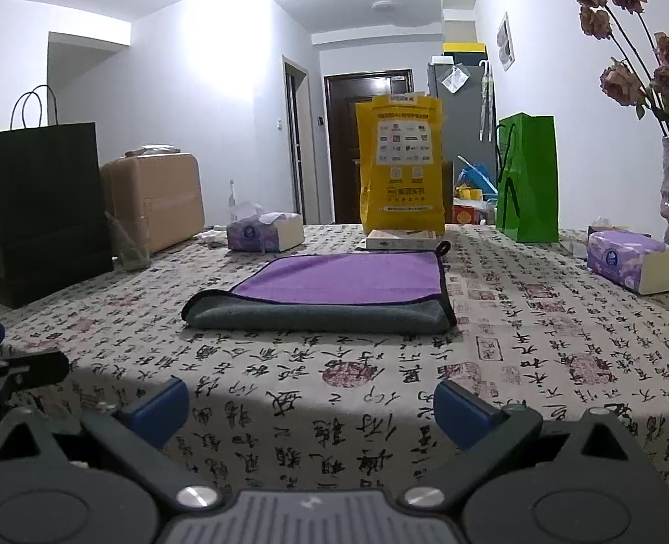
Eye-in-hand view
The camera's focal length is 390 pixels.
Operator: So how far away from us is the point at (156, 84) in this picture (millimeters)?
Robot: 3104 mm
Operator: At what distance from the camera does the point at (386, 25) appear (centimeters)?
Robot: 414.5 cm
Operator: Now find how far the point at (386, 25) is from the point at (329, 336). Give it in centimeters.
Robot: 497.5 cm
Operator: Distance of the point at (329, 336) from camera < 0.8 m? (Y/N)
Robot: Y
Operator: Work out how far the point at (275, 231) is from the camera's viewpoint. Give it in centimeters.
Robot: 74.4 cm
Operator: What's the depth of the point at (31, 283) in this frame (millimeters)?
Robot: 553 mm
